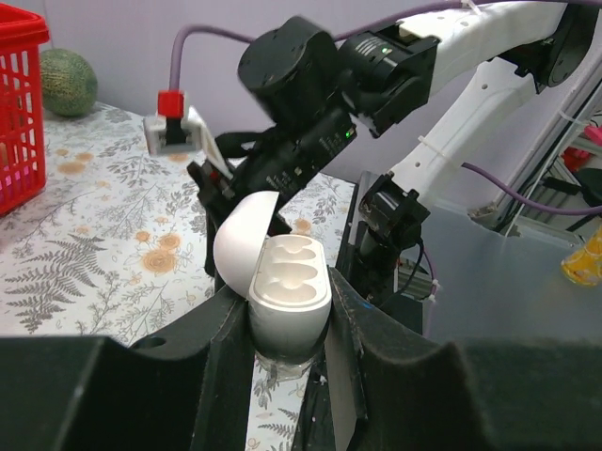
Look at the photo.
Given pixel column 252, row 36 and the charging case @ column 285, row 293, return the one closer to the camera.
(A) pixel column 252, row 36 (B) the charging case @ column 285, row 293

B

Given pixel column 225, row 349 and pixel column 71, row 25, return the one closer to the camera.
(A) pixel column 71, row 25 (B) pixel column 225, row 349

B

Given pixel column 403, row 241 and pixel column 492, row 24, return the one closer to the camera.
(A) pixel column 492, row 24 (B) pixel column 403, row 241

A

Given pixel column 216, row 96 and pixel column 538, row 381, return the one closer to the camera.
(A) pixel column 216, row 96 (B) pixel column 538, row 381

B

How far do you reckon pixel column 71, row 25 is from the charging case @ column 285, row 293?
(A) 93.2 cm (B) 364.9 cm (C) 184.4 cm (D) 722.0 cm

A

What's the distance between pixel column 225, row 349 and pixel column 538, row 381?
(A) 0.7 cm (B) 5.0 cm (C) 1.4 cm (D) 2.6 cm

B

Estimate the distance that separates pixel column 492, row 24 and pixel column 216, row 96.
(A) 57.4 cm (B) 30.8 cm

A

